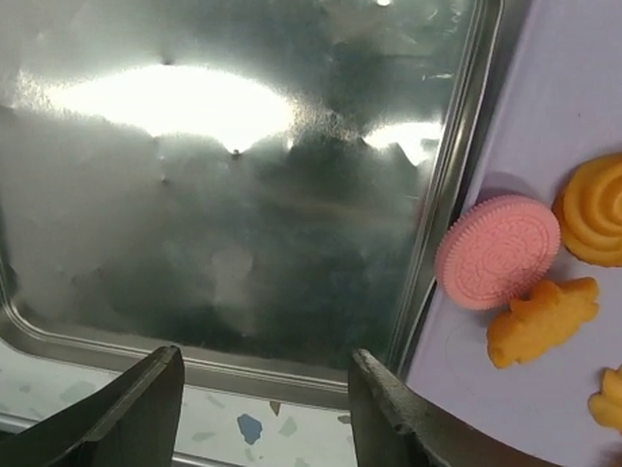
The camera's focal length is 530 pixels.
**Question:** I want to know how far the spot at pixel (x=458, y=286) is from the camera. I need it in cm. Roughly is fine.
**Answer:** Approximately 18 cm.

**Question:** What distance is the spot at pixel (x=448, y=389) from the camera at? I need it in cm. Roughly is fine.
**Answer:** That's 23 cm.

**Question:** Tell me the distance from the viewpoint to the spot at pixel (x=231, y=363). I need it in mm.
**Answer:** 238 mm.

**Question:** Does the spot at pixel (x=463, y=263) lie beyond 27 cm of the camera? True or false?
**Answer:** false

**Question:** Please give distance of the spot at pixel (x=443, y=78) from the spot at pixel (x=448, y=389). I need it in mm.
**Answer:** That's roughly 132 mm.

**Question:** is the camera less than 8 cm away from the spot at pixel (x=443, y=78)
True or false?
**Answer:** false

